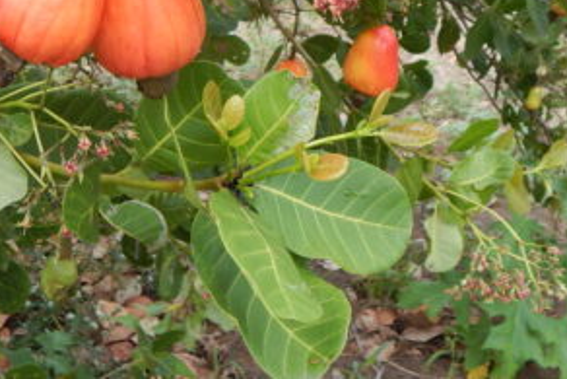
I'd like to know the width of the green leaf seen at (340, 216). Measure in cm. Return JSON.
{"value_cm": 5.1}
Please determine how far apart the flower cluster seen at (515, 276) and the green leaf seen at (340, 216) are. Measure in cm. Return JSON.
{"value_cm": 26.2}
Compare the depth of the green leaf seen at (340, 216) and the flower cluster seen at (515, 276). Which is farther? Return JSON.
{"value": "flower cluster"}
